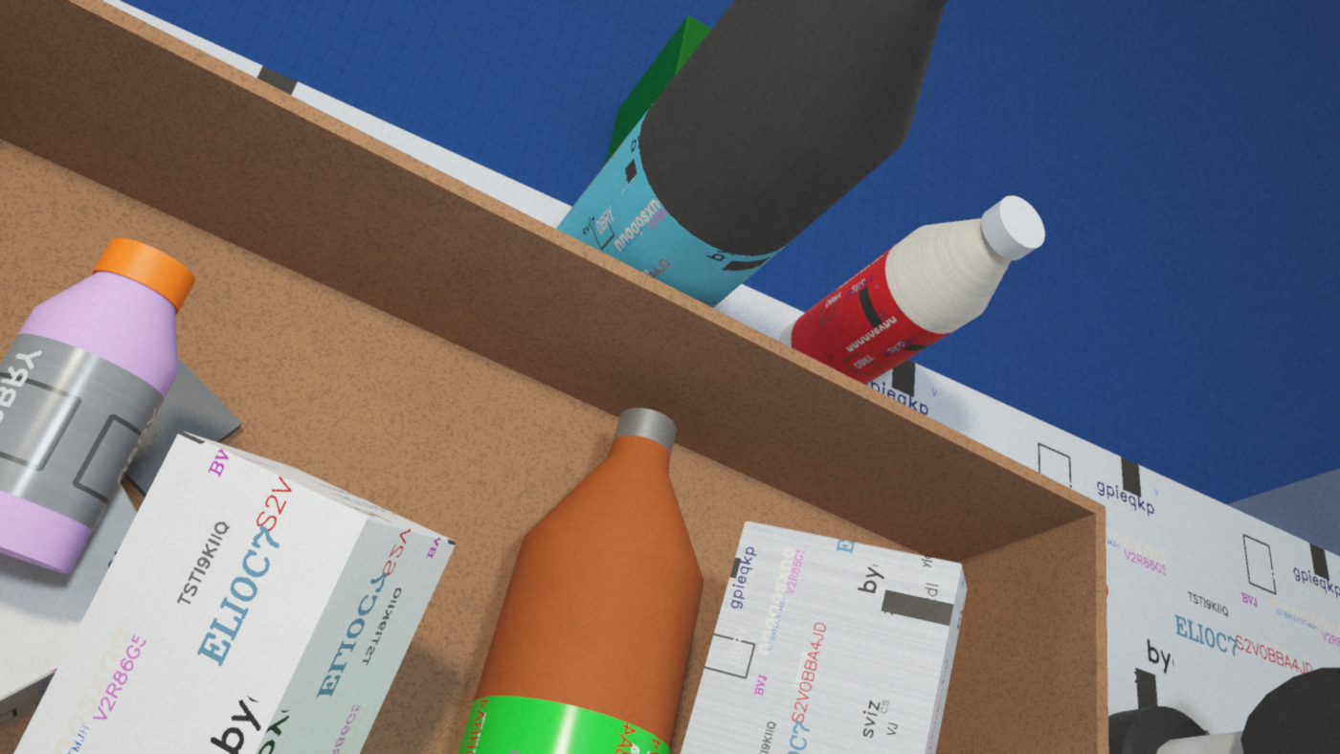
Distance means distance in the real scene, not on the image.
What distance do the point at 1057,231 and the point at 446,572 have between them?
225.6 cm

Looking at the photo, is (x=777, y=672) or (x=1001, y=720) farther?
(x=1001, y=720)

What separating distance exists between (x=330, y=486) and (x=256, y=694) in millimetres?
92

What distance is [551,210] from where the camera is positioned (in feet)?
2.041

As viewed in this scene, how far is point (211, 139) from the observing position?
45.2cm

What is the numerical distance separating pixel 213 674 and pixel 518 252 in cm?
22.4

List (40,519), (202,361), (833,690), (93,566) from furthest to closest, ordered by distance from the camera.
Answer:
(202,361) → (833,690) → (93,566) → (40,519)

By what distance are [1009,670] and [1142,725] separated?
13.3 cm

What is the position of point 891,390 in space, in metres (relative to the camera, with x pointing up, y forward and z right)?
(-0.009, 0.699, 0.147)

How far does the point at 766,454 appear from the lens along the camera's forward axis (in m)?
0.586

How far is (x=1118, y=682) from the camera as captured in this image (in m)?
0.694

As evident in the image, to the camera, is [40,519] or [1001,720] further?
[1001,720]

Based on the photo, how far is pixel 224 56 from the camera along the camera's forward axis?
0.558 m

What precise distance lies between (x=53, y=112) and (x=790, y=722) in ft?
1.336

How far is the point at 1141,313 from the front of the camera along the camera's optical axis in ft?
8.226

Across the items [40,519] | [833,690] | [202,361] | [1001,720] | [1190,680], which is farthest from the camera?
[1190,680]

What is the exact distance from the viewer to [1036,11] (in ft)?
9.251

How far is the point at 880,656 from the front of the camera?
0.427m

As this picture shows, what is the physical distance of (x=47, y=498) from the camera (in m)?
0.326

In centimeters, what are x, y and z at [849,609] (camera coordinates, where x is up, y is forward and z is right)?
(-9.7, 44.0, 7.5)

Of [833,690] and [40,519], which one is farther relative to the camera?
[833,690]

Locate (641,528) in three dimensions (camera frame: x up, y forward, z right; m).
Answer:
(-0.067, 0.466, -0.012)

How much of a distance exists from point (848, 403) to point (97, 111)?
14.33 inches
